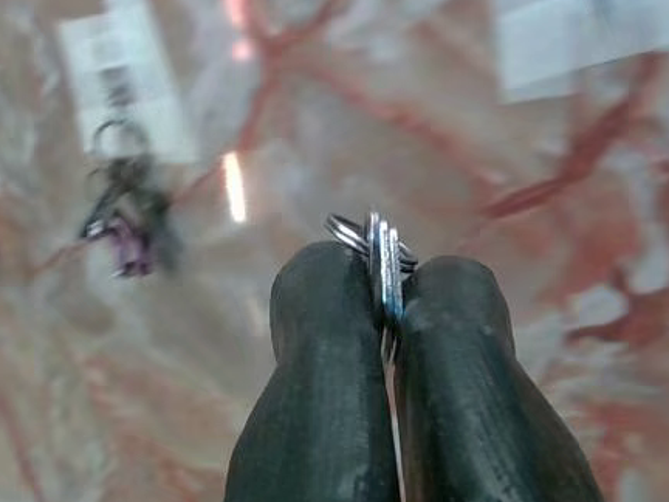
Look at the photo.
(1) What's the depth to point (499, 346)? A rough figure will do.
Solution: 3 in.
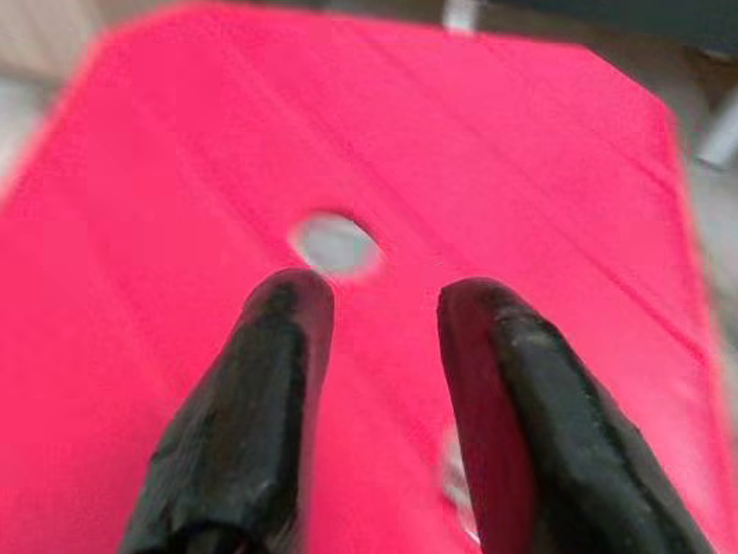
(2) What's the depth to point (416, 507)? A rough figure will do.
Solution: 5 in.
